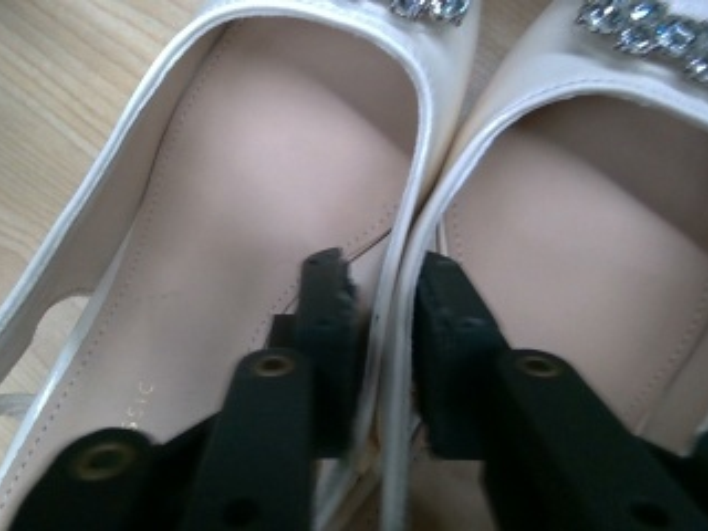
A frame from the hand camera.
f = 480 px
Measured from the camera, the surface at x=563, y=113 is 0.113 m away.
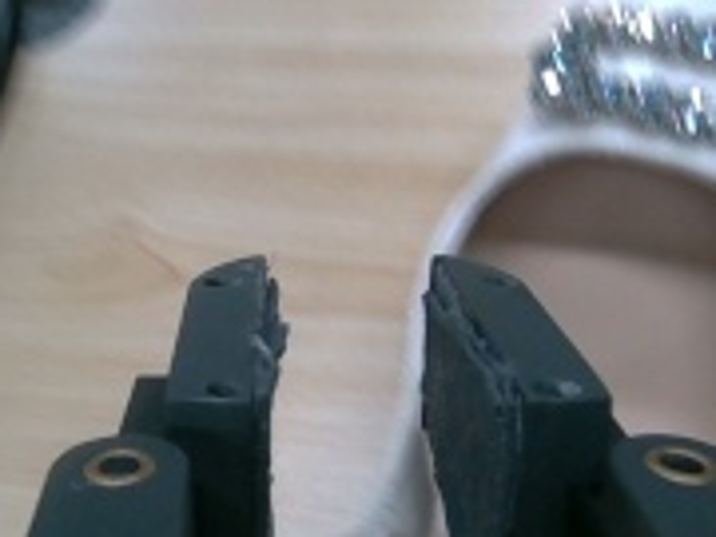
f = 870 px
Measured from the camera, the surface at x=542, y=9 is 0.248 m away.
